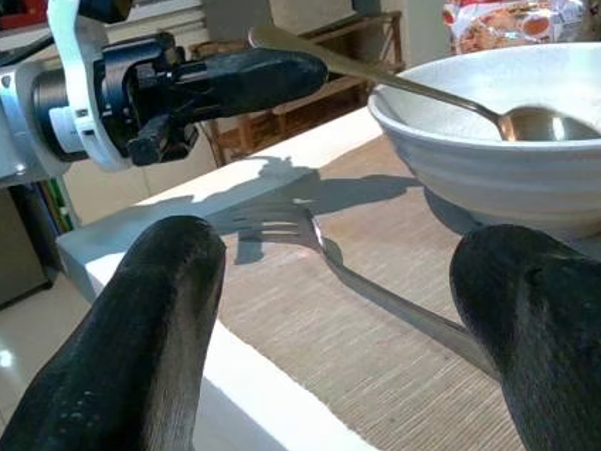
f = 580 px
<question>Is pixel (278, 348) or is pixel (550, 105) the farther one from the camera?
A. pixel (550, 105)
B. pixel (278, 348)</question>
<answer>A</answer>
<question>Tell me how far into the scene pixel (267, 229) sits, measured from the camera.
A. 0.315 m
B. 0.167 m
C. 0.089 m</question>
<answer>A</answer>
<question>Tell me which of pixel (91, 321) and pixel (156, 207) sits nearer to the lens.
A. pixel (91, 321)
B. pixel (156, 207)</question>
<answer>A</answer>
<question>How far is pixel (78, 387) from where the picture was taken?
A. 0.061 m
B. 0.107 m
C. 0.034 m</question>
<answer>A</answer>
